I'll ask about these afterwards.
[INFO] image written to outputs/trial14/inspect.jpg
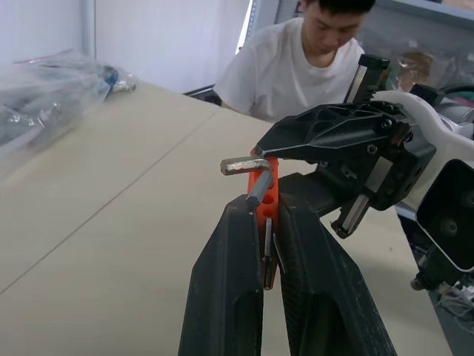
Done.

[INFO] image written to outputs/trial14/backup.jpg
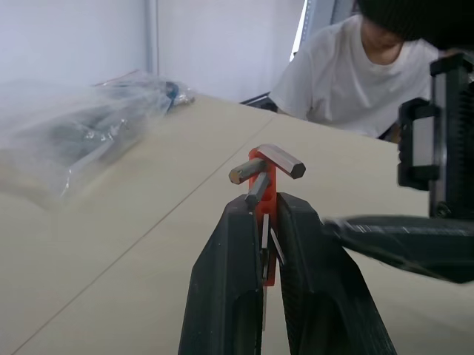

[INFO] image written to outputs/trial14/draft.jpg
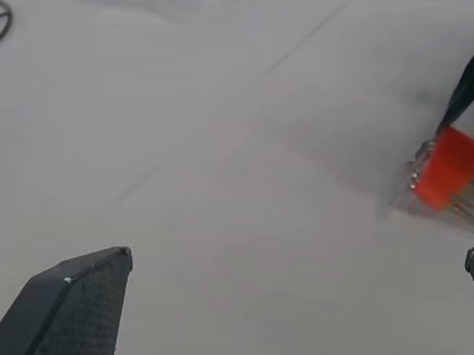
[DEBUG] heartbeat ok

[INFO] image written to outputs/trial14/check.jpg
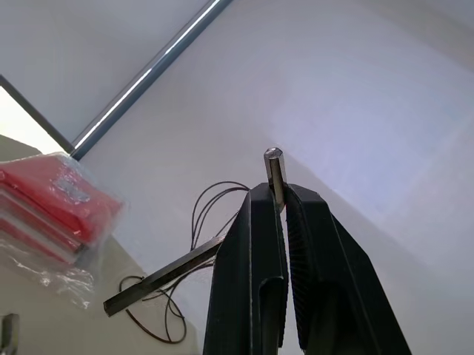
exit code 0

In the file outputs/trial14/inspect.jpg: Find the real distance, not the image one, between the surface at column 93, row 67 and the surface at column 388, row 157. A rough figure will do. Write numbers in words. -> six hundred forty-seven millimetres
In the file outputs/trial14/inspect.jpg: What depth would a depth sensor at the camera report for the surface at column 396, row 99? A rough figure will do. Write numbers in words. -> one hundred fifty-three millimetres
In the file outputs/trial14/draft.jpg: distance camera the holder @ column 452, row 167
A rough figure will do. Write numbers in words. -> two hundred fifty-three millimetres
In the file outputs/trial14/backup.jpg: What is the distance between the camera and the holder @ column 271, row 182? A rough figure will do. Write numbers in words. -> ninety-five millimetres
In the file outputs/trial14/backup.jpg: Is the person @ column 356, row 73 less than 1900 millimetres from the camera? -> yep
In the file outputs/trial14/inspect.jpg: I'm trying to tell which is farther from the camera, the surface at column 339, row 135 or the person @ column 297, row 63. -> the person @ column 297, row 63
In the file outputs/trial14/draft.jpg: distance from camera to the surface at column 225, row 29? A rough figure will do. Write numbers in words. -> four hundred nine millimetres
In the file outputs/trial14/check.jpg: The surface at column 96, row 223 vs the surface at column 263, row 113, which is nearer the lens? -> the surface at column 96, row 223
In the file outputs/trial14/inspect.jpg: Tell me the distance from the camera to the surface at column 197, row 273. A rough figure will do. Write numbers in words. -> sixty-four millimetres
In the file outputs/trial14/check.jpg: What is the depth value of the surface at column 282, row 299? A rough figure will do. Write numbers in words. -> sixty-two millimetres
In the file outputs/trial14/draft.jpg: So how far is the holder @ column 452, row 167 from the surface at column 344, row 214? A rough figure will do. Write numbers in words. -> sixty-one millimetres
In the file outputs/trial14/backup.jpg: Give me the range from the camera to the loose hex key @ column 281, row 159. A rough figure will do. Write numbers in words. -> ninety-four millimetres
